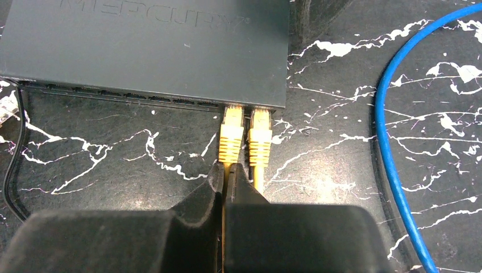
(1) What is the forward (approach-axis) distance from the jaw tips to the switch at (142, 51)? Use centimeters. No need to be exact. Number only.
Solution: 5
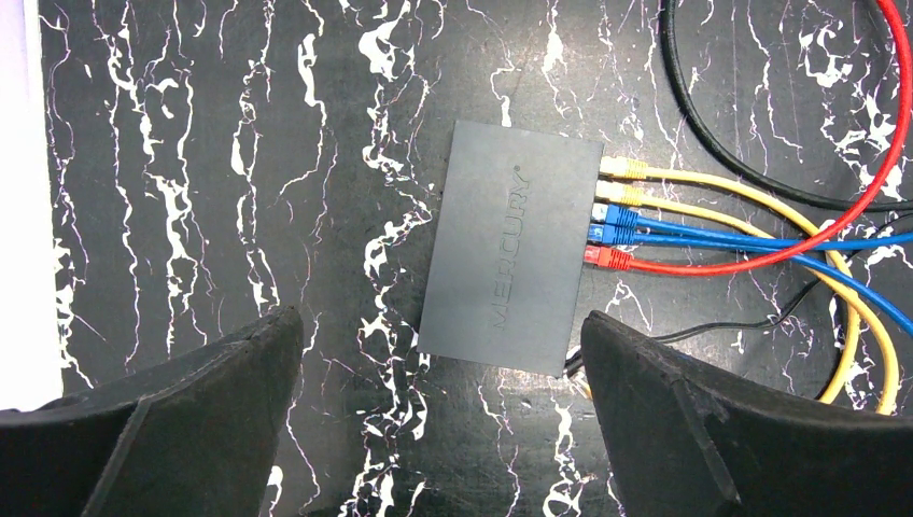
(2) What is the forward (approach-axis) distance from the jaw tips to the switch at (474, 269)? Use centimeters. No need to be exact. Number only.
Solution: 11
